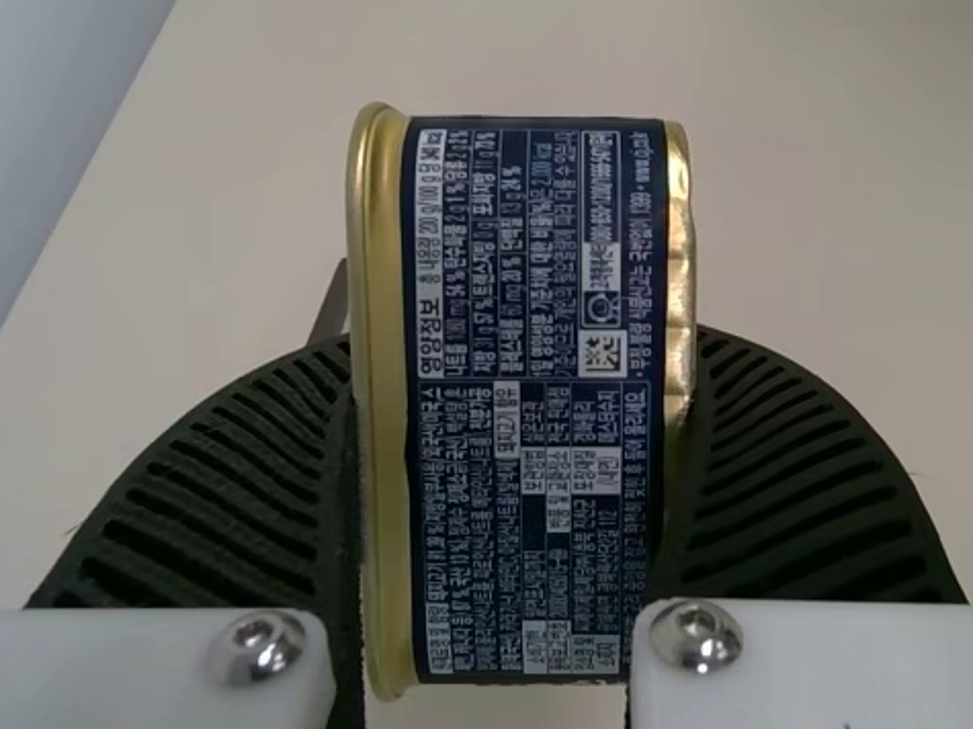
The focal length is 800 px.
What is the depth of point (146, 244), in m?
0.388
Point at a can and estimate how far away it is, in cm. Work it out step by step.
Pixel: (523, 246)
Edges: (518, 119), (527, 680)
Size in the image = sqrt((527 - 518)**2 + (680 - 119)**2) = 561 px
Physical size ~ 7.9 cm
Depth = focal length * physical size / size in the image = 800 * 7.9 / 561 = 11.3 cm
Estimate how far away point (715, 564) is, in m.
0.084
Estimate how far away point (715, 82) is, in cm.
31.3
